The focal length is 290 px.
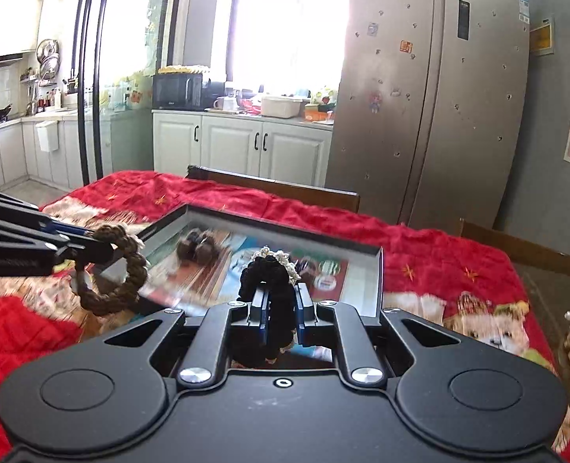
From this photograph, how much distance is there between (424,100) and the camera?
1.100 metres

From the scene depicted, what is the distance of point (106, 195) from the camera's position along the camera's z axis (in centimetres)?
55.5

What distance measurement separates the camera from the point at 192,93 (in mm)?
1767

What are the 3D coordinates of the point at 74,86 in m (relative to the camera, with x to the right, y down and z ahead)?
(-2.533, -1.704, 2.508)

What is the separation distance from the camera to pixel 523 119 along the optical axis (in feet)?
3.318

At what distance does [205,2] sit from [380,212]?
6.979 ft

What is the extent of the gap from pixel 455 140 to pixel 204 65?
1.926m

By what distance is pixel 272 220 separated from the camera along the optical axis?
530 mm

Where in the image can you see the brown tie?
[127,282]

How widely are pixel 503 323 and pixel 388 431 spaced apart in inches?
15.79

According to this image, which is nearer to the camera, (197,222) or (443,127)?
(197,222)

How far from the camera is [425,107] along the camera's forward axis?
111.2 cm

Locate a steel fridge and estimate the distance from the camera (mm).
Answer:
(434,101), 1088 mm

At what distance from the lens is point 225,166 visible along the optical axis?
1.926 metres

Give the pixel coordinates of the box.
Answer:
(377,286)

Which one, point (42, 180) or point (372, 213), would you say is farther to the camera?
point (42, 180)

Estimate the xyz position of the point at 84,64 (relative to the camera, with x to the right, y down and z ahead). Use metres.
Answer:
(-1.235, -1.009, 1.257)

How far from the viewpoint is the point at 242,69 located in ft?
6.729

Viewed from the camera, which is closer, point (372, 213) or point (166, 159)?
point (372, 213)

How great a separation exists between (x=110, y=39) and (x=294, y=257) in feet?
7.050
